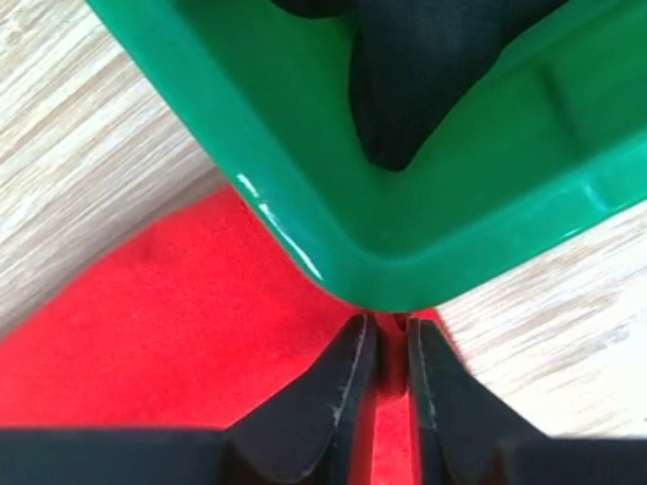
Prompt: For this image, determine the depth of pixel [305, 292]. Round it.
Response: 19 centimeters, roughly.

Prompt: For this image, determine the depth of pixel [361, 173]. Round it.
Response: 13 centimeters, roughly.

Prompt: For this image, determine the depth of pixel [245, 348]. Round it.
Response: 20 centimeters, roughly.

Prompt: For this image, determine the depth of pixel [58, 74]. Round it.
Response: 18 centimeters, roughly.

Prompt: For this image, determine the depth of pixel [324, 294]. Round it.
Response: 19 centimeters, roughly.

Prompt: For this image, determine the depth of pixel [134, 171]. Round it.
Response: 19 centimeters, roughly.

